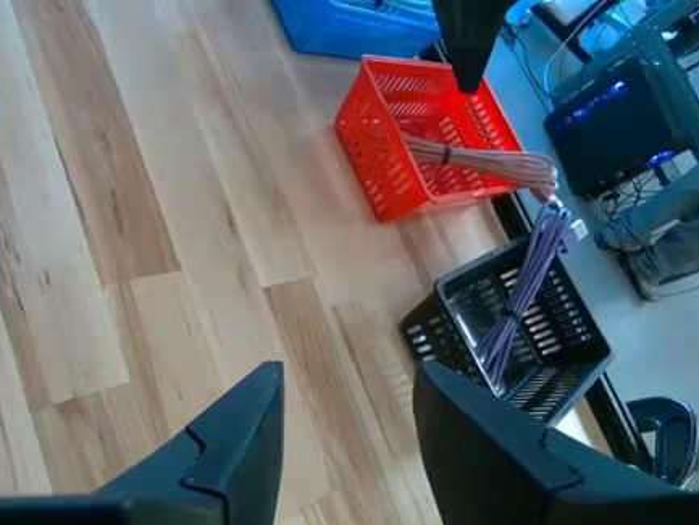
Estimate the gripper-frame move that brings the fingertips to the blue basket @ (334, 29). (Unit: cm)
right: 0.9 cm, up: 10.2 cm, forward: 33.9 cm

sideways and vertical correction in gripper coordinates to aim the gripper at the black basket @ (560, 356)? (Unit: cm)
right: 19.0 cm, down: 13.8 cm

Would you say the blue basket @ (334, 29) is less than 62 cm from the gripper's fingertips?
yep

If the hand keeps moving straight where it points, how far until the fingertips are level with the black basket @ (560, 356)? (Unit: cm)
27.4 cm

